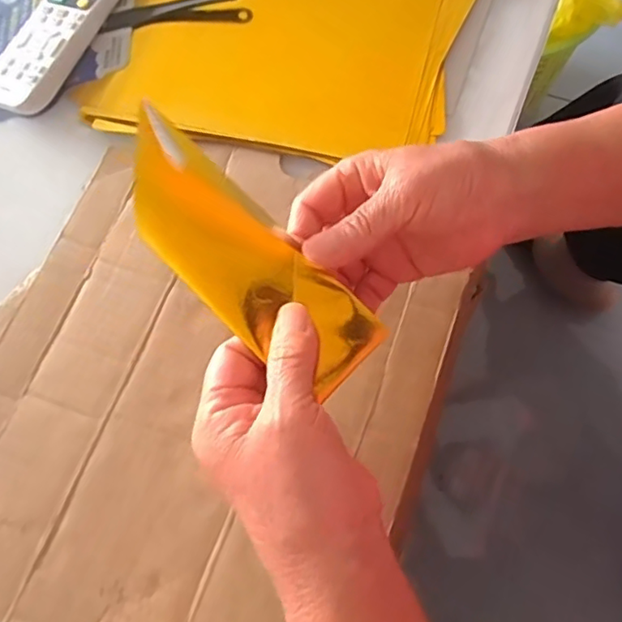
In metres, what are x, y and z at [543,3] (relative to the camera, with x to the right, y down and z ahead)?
(0.185, -0.245, 0.420)

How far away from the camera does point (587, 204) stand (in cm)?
29.7

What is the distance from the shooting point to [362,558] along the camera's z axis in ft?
0.826

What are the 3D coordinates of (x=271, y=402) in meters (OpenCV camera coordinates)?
(-0.015, 0.036, 0.253)

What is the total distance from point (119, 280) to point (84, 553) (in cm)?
16.2

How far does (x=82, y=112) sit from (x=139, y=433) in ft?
0.796

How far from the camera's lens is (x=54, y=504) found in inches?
15.07

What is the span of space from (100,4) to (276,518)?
41.3cm

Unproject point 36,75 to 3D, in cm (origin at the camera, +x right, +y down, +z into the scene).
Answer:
(-19.8, -17.5, 44.2)

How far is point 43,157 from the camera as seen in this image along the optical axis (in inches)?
17.89

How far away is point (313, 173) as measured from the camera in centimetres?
40.8

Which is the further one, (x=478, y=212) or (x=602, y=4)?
(x=602, y=4)

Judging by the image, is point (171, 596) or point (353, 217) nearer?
point (353, 217)

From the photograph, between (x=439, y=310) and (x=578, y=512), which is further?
(x=578, y=512)

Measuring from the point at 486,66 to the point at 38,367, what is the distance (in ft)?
1.230

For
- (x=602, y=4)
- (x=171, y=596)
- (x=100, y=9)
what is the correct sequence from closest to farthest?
(x=171, y=596), (x=100, y=9), (x=602, y=4)

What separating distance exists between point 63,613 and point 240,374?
0.608ft

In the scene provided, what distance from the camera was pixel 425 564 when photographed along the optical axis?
104.7cm

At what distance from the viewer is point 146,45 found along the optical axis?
0.463 m

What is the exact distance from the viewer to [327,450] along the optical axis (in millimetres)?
252

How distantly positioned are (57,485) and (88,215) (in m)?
0.176

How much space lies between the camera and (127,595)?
362 millimetres

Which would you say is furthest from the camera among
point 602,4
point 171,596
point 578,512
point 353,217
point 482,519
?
point 482,519
